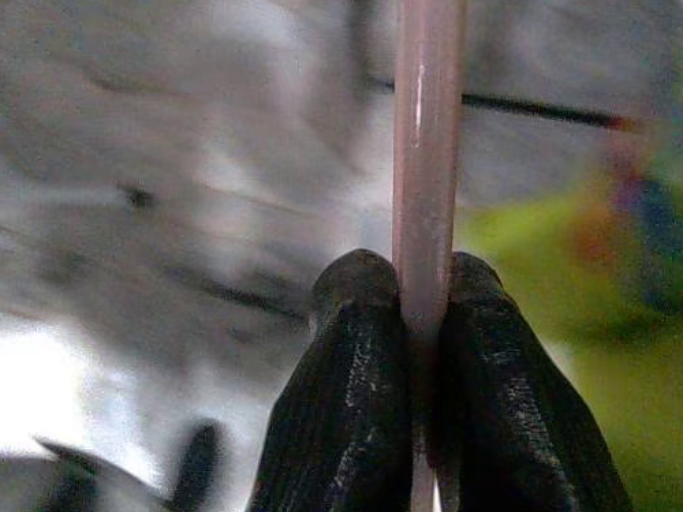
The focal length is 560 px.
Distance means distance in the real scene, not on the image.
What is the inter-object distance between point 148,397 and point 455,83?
0.778 m

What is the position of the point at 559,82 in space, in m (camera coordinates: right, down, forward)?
(0.330, -0.262, 0.811)

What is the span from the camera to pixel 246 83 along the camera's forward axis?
86.9 centimetres

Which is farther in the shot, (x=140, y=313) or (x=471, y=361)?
(x=140, y=313)

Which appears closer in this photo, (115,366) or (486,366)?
(486,366)

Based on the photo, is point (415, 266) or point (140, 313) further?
point (140, 313)

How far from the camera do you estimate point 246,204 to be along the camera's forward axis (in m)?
0.829

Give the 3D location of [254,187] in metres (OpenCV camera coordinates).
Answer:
(-0.130, -0.103, 0.833)

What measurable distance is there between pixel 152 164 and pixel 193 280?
0.655 ft

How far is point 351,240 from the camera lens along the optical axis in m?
0.787

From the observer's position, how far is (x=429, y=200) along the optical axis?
2.89 inches

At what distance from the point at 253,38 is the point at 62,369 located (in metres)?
0.575

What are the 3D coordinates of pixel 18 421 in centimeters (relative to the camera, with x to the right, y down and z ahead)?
(-44.5, 22.7, 78.4)

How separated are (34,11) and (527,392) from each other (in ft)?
3.706

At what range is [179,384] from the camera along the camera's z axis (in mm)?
765

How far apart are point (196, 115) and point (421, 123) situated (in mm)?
856

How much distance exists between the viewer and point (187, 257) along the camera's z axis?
2.708ft

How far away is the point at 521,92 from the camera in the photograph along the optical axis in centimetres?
81.3

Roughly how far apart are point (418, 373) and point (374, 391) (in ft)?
0.060

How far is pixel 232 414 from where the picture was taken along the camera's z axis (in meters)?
0.741

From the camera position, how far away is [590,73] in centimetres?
80.9
